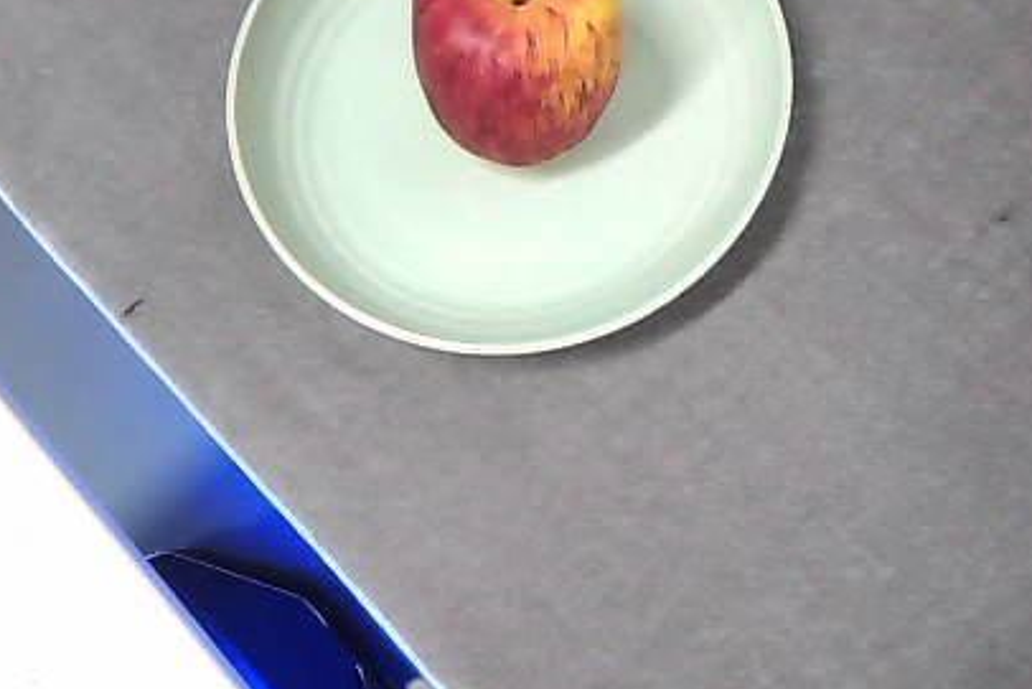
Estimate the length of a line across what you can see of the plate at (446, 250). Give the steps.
Real span ≈ 19.9 cm
Edge pixels: (227, 124), (786, 124)
Apparent span = 786 - 227 = 559 px
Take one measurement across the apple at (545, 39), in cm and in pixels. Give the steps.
Real span ≈ 6.8 cm
Edge pixels: (413, 39), (621, 39)
Apparent span = 621 - 413 = 208 px
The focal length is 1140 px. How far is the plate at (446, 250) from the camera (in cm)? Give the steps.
Distance = focal length · real span / apparent span = 1140 · 19.9 / 559 = 40.6 cm
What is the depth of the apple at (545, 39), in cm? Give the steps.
Distance = focal length · real span / apparent span = 1140 · 6.8 / 208 = 37.3 cm
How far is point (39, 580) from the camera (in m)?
0.407
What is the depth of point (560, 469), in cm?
40.3
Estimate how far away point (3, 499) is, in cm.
41.5
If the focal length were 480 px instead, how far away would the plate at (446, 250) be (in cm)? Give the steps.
Distance = focal length · real span / apparent span = 480 · 19.9 / 559 = 17.1 cm
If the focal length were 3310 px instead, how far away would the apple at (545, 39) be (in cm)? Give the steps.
Distance = focal length · real span / apparent span = 3310 · 6.8 / 208 = 108.2 cm
